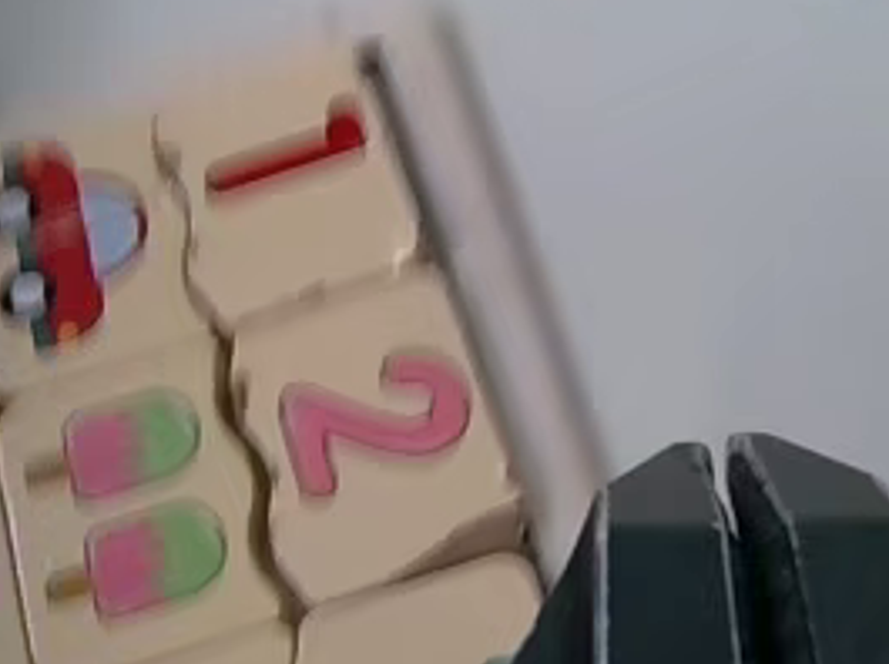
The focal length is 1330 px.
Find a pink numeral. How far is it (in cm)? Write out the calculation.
Position in the image: (320, 417)
Endpoints: (290, 448), (468, 388)
Size in pixels = sqrt((468 - 290)**2 + (448 - 388)**2) = 188 px
True size ~ 2.2 cm
Distance = focal length * true size / size in pixels = 1330 * 2.2 / 188 = 15.6 cm
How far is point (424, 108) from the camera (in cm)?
17.3
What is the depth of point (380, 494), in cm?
15.1
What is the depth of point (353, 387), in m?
0.156
